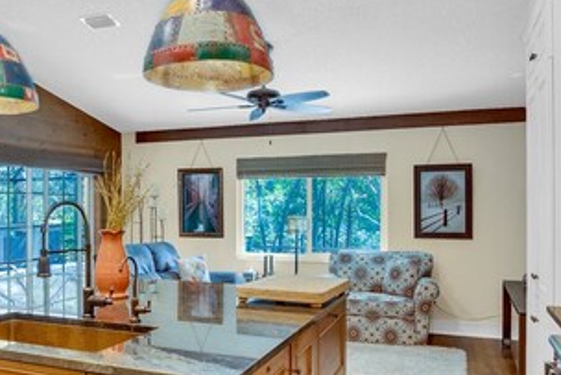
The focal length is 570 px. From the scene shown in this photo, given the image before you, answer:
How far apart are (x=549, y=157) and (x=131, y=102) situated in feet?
14.8

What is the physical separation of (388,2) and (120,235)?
8.12 feet

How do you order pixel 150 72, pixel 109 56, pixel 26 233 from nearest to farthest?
pixel 150 72, pixel 109 56, pixel 26 233

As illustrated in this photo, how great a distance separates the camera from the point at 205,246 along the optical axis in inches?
292

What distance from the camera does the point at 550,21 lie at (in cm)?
323

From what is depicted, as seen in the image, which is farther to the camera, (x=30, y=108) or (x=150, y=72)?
(x=30, y=108)

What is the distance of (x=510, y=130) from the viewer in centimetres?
639

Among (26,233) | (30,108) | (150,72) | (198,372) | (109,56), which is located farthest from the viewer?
(26,233)

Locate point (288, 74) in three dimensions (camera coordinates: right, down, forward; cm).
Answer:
(5, -102, 530)

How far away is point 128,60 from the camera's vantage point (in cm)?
511

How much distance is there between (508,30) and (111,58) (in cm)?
322

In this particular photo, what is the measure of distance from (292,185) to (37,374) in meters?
5.55

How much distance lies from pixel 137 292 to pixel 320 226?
14.2 feet

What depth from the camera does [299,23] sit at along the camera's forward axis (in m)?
4.30

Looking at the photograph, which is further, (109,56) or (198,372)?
(109,56)

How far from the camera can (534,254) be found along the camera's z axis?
11.6 feet

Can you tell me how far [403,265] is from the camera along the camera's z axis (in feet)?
20.7

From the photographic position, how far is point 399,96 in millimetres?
5996

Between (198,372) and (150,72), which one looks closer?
(198,372)

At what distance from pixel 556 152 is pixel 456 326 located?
12.6 feet

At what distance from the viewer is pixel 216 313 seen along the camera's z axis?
2.43m

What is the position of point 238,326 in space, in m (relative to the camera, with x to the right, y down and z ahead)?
(-0.17, 0.53, 2.18)

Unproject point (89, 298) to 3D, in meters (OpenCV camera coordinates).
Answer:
(-0.85, 0.49, 2.45)
